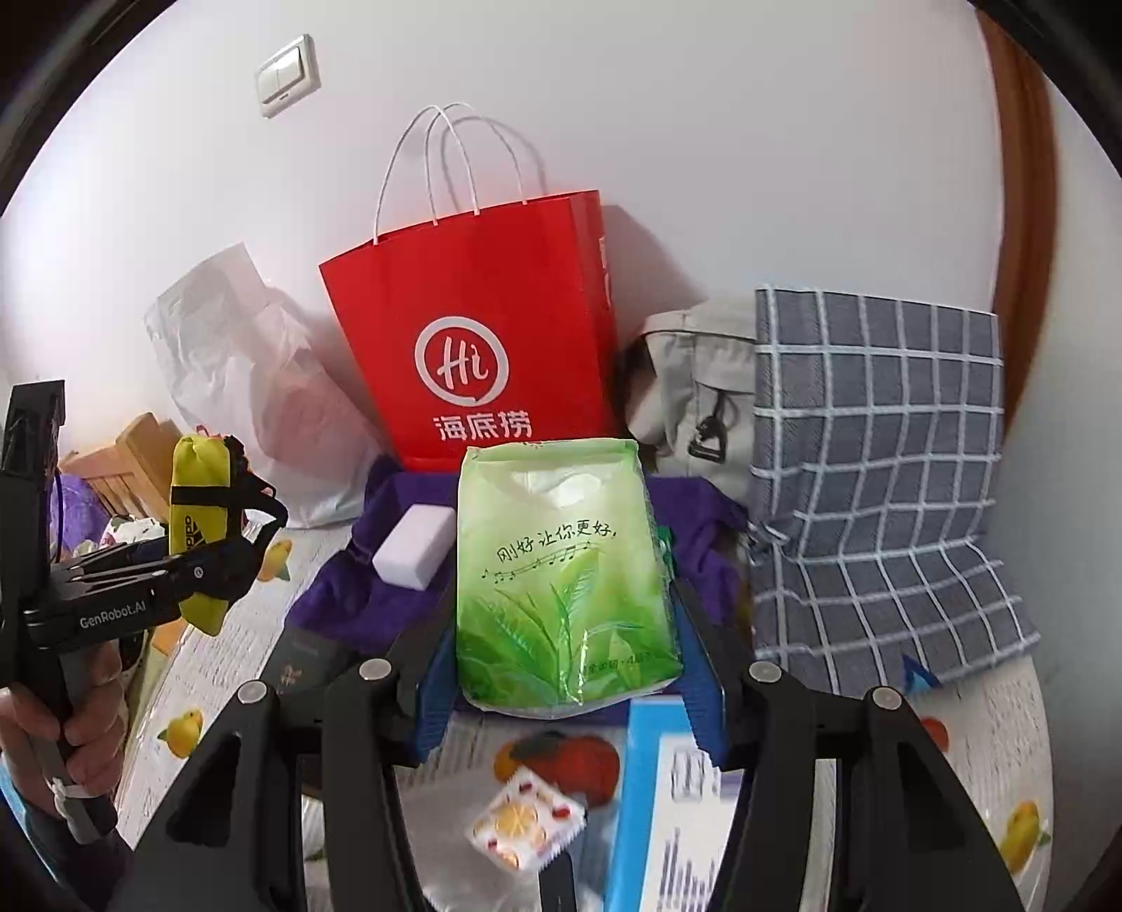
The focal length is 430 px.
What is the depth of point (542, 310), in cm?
30.5
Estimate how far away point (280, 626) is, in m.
0.348
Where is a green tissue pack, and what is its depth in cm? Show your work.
Location: (562, 600)
Opposite edges: (457, 589), (665, 565)
Apparent span = √((665 − 457)² + (589 − 565)²) = 209 px
Physical span ≈ 5.1 cm
Depth = focal length × physical span / apparent span = 430 × 5.1 / 209 = 10.5 cm
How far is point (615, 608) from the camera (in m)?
0.096
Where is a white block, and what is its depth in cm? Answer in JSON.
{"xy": [411, 555], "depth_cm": 34.4}
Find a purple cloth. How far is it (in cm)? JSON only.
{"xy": [348, 606], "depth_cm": 34.1}
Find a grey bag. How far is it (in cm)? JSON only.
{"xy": [691, 403], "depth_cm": 35.4}
